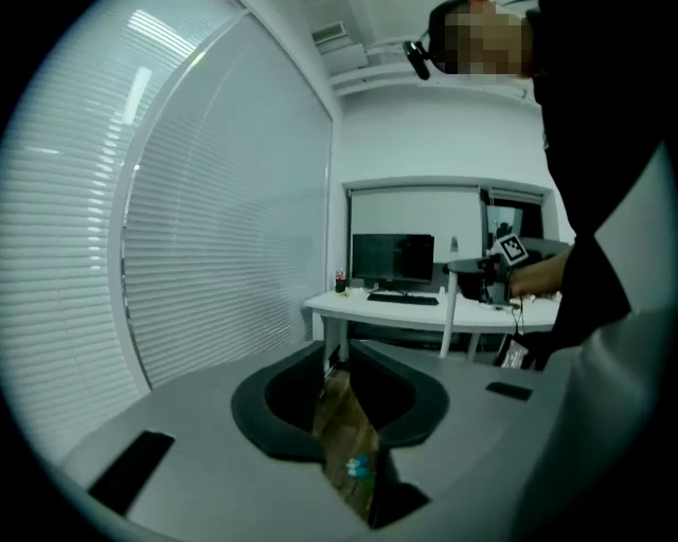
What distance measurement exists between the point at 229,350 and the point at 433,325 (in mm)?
904

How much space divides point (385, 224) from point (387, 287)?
1.979 feet

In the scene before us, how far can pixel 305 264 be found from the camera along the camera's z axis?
1004 mm

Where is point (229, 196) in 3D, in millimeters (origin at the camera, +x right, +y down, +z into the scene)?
(-398, -264, 494)

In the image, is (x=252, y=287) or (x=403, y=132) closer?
(x=252, y=287)

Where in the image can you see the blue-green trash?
(360, 466)

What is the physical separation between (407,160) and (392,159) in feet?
0.44

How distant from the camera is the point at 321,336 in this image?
0.96 m

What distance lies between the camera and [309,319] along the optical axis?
106.8 centimetres

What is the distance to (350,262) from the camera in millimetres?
1632

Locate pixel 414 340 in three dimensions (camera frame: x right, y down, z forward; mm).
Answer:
(864, 815, 1591)

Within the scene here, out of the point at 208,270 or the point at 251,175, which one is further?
the point at 251,175

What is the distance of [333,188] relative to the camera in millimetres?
1283

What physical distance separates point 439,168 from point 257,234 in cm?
149.3

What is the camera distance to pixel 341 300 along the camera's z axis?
101.1 centimetres

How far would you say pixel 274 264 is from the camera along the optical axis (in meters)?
0.76

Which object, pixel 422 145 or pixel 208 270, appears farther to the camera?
pixel 422 145

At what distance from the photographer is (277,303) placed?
0.78m
